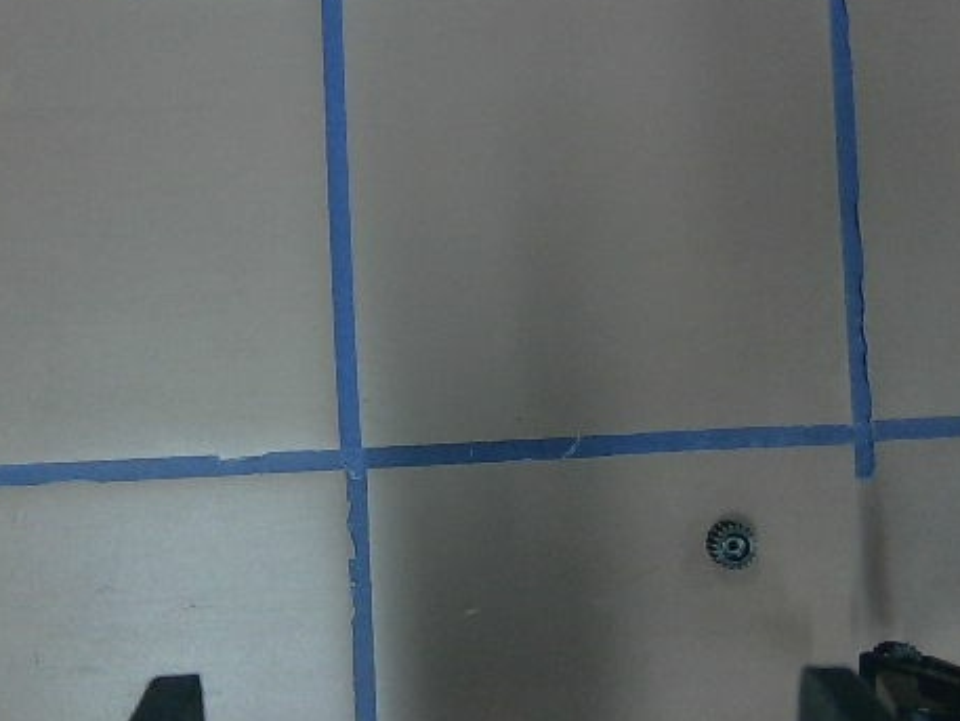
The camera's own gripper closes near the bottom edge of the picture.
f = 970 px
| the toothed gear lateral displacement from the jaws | 13cm to the right |
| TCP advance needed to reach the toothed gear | 29cm |
